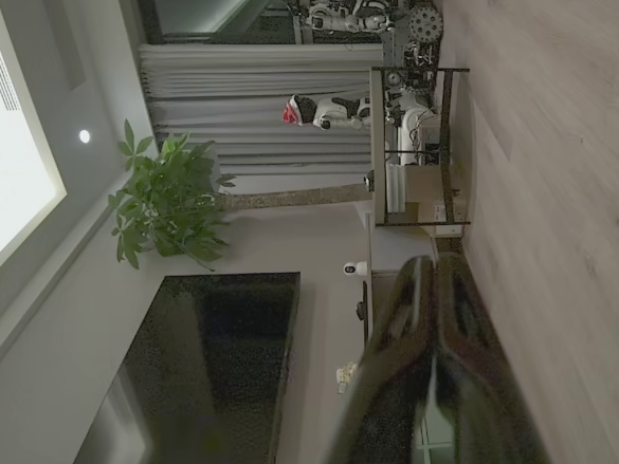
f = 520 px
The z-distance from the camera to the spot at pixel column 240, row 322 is 291.1 cm.
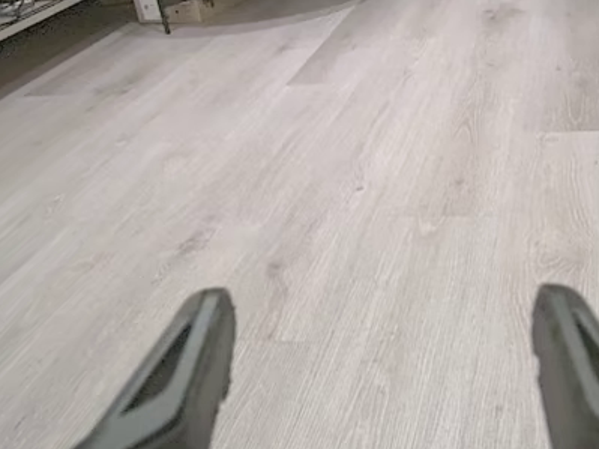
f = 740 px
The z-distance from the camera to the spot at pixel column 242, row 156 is 147.7 cm.
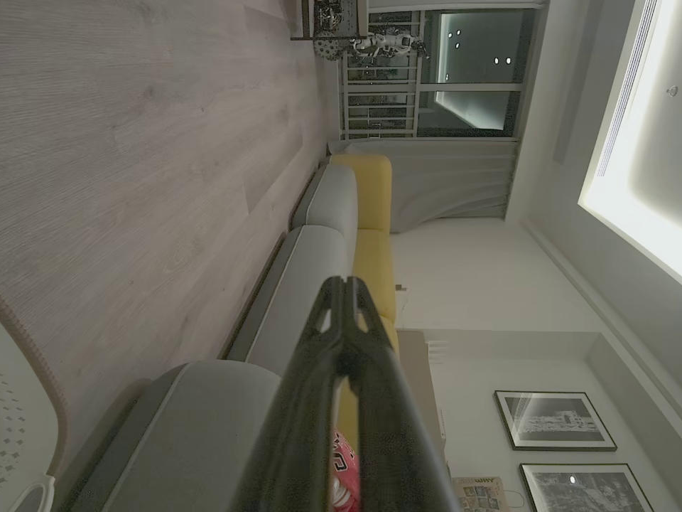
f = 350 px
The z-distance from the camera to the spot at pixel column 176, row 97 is 88.3 cm.
